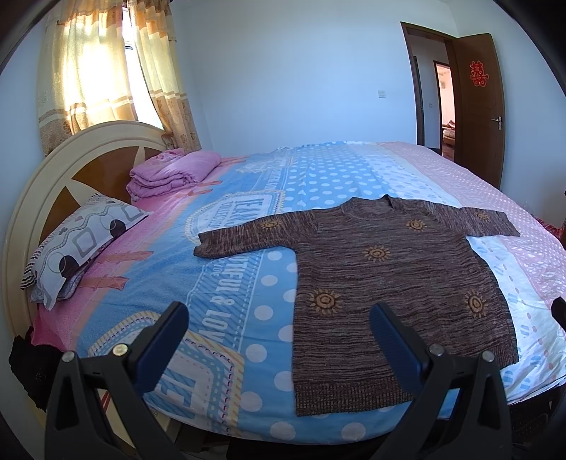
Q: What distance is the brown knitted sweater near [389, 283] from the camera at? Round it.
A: ~32 centimetres.
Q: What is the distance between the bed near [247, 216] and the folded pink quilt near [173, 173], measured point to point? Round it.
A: ~67 centimetres.
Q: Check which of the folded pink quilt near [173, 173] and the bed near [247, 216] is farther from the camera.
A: The folded pink quilt.
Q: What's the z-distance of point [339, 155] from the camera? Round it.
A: ~109 centimetres.
